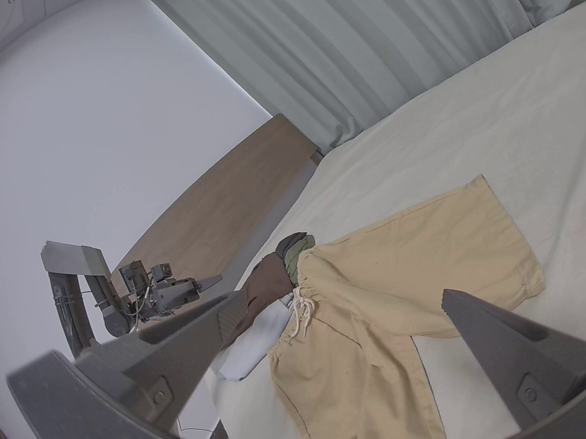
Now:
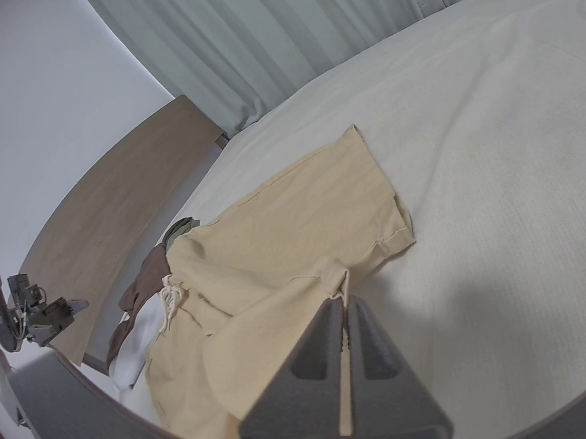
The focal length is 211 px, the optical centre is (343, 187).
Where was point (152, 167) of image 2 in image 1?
[255, 179]
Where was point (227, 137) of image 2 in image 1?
[321, 152]
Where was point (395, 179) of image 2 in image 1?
[529, 237]
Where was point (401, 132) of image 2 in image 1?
[528, 191]
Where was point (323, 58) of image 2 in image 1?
[415, 80]
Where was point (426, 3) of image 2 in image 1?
[514, 23]
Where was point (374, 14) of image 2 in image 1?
[464, 37]
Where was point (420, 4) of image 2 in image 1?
[508, 25]
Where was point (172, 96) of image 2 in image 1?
[270, 115]
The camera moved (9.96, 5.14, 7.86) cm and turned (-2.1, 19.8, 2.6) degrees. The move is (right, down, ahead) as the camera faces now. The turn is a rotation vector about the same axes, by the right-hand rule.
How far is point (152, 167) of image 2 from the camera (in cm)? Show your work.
Match in image 1: (255, 179)
Lens distortion: too large to triangulate
Depth ≈ 86.4 cm
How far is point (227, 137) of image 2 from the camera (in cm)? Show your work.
Match in image 1: (321, 152)
Lens distortion: too large to triangulate
Depth ≈ 131.9 cm
